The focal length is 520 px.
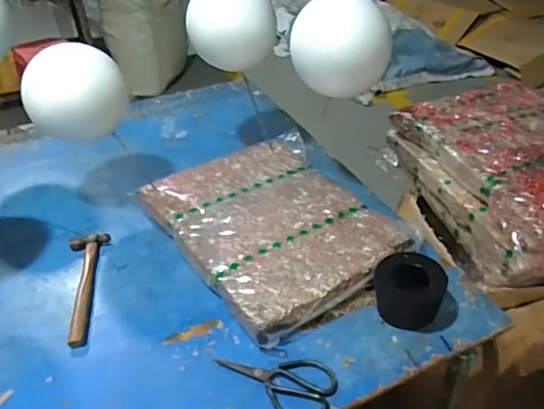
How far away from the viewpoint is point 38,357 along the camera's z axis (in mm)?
865

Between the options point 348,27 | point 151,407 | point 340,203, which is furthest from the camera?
point 340,203

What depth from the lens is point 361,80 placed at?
1003 millimetres

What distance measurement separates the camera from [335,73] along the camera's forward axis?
0.979 m

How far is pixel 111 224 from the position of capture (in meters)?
1.150

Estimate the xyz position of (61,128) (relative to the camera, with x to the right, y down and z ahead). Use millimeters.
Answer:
(-420, -153, 1075)

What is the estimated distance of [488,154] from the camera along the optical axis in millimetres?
1051

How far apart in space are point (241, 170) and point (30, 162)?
24.04 inches

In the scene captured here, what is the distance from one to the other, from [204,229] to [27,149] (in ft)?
2.448

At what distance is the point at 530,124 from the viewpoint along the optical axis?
1136 mm

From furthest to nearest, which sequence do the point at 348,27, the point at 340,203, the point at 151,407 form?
the point at 340,203, the point at 348,27, the point at 151,407

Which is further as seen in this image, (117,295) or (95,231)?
(95,231)

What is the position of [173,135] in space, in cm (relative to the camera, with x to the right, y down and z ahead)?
(-28.3, -20.0, 153.0)

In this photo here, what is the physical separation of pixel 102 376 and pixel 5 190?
683 mm

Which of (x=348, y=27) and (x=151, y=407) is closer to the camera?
(x=151, y=407)

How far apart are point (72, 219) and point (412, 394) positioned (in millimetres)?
928

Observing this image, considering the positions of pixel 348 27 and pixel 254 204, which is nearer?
pixel 348 27

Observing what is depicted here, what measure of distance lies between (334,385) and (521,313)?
17.97 inches

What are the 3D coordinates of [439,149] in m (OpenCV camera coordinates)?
(0.372, -0.121, 1.122)

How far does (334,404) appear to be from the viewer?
74.2cm

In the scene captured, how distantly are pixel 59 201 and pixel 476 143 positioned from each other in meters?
0.960

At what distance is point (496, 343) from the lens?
987mm

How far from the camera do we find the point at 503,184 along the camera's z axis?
3.150 ft
